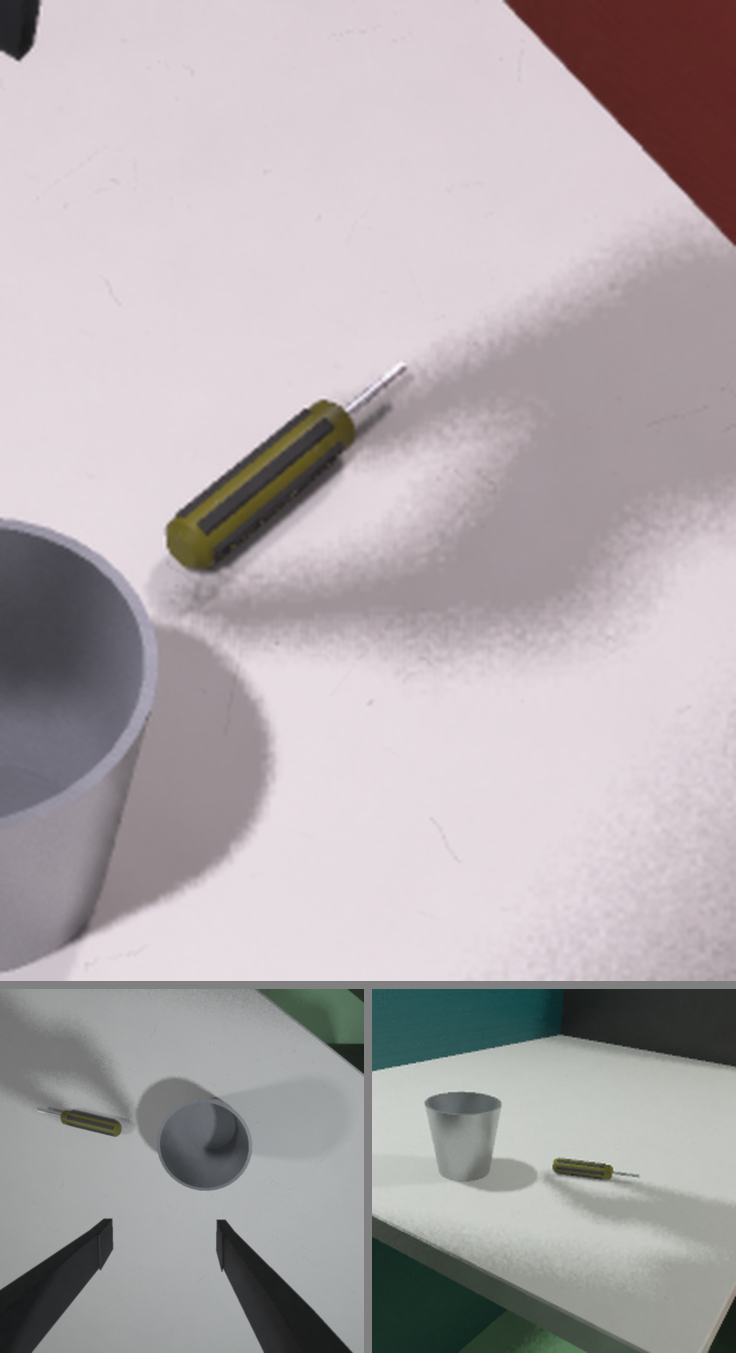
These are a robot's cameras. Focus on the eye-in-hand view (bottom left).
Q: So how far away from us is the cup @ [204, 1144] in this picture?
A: Depth: 37.2 centimeters.
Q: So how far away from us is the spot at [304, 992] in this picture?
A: Depth: 110.1 centimeters.
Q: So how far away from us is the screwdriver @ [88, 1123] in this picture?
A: Depth: 37.1 centimeters.
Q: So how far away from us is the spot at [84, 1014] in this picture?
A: Depth: 34.5 centimeters.
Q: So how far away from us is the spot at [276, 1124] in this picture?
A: Depth: 35.3 centimeters.
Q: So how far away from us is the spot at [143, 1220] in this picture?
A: Depth: 43.0 centimeters.
